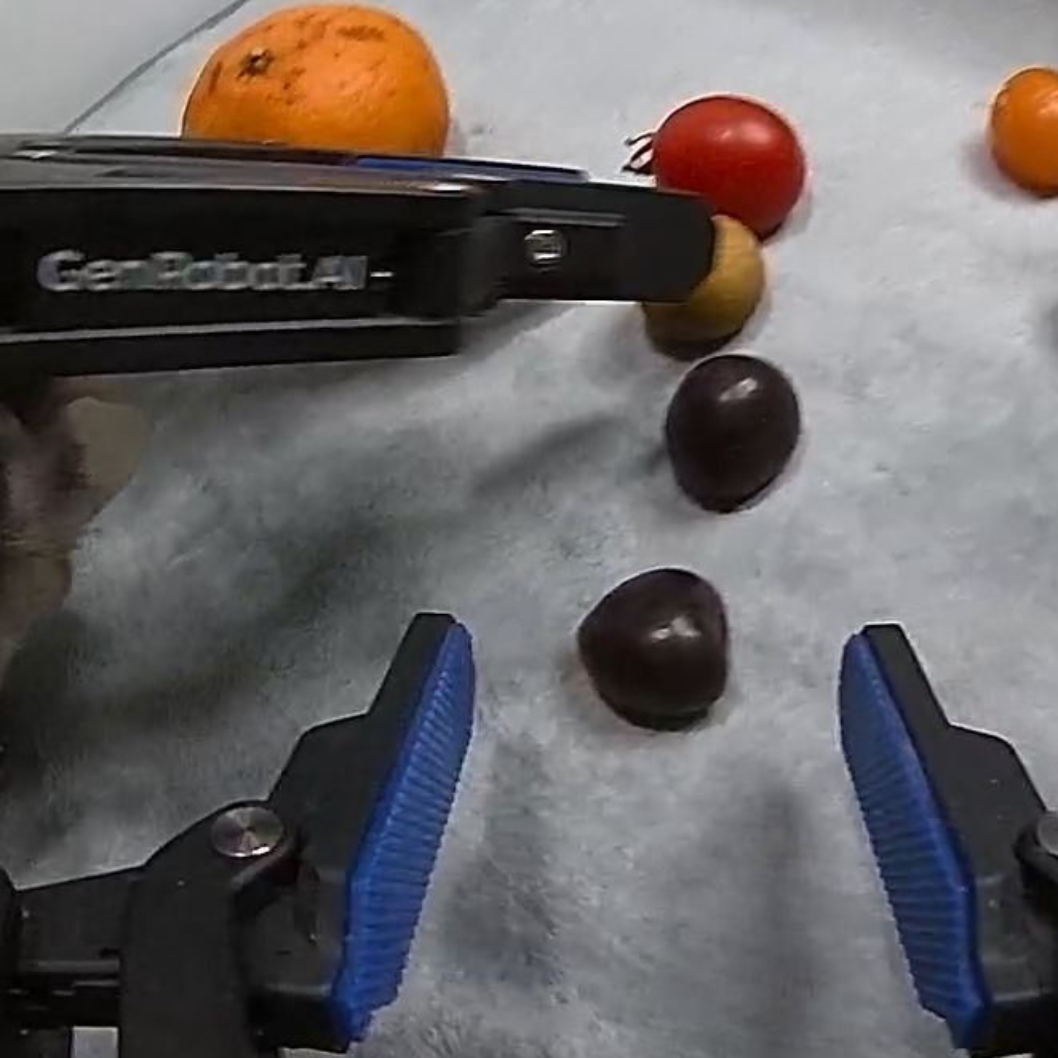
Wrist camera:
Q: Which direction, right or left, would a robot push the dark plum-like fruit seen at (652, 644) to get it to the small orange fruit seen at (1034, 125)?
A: Right
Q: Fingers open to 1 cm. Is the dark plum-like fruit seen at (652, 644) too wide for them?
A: Yep
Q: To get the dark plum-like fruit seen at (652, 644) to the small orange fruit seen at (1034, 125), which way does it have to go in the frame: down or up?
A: Up
